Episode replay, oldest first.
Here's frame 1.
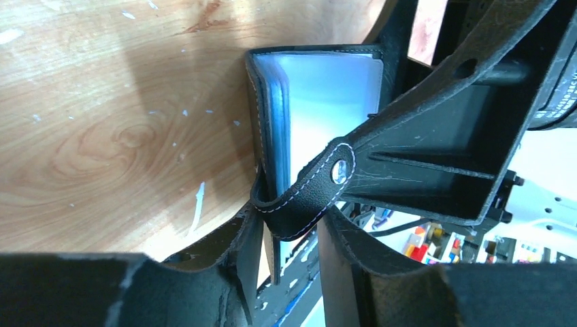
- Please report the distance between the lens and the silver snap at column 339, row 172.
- Estimated at 0.120 metres.
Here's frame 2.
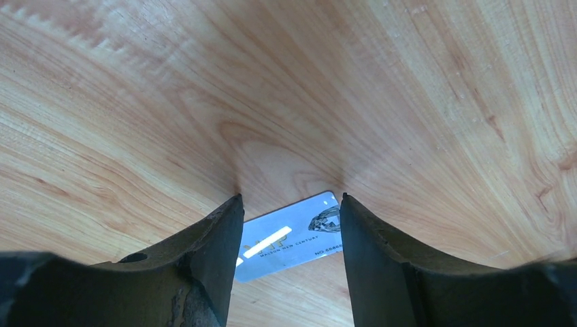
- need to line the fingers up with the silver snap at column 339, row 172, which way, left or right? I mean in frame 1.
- right
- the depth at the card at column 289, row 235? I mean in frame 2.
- It's about 0.168 metres away.
